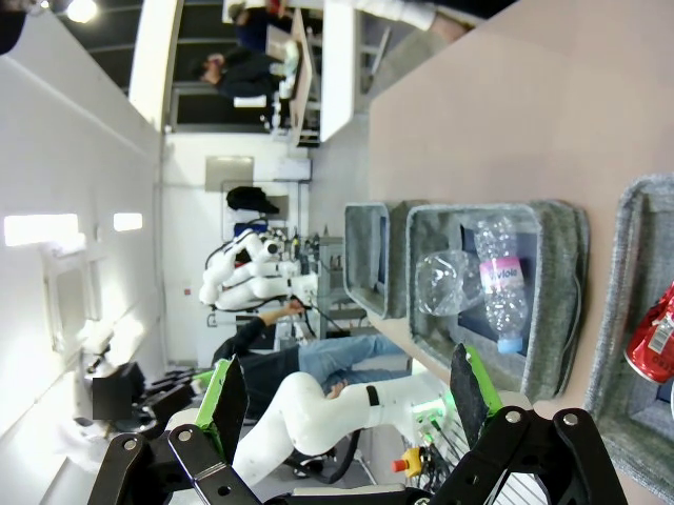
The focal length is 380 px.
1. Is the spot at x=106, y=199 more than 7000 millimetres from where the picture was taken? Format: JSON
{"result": false}
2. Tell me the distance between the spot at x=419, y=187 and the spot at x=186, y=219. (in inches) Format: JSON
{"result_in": 211.1}
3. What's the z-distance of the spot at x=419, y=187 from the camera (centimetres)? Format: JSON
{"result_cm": 73.3}
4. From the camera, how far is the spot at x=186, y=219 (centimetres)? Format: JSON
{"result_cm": 551.1}
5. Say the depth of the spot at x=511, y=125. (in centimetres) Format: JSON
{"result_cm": 45.7}
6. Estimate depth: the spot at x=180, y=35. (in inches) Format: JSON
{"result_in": 215.6}
